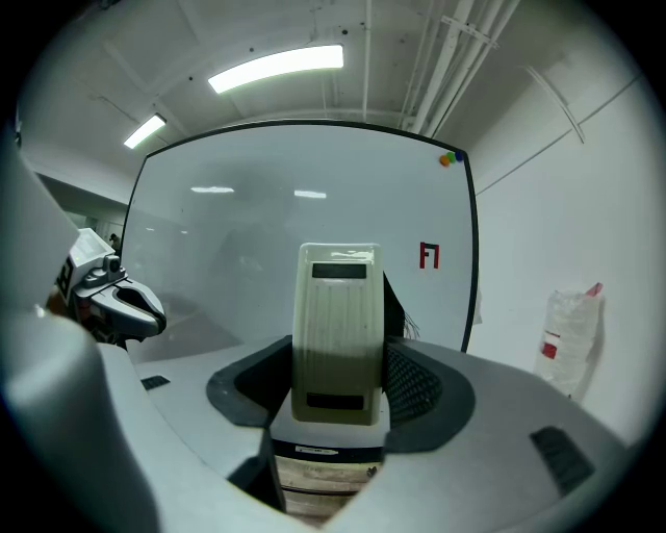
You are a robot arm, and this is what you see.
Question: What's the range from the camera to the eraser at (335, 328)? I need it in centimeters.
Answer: 9 cm

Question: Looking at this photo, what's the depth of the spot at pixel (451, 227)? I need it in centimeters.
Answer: 33 cm

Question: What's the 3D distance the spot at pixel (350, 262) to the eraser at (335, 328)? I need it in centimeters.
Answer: 4 cm

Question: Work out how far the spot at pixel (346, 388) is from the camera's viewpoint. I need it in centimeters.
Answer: 8 cm

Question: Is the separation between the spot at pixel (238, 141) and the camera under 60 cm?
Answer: Yes

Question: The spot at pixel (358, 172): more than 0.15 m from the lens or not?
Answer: Yes

